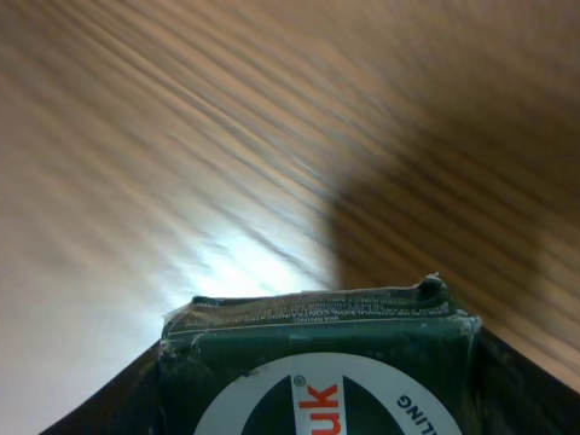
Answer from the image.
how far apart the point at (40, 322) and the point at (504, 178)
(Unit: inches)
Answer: I'd say 8.0in.
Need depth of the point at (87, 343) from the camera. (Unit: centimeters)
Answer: It's roughly 18.0cm from the lens.
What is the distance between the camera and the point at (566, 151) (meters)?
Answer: It's 0.115m away.
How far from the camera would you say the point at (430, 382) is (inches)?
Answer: I'd estimate 2.8in.
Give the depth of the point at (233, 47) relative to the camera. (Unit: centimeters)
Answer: 13.9cm from the camera.
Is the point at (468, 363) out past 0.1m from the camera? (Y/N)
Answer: N.
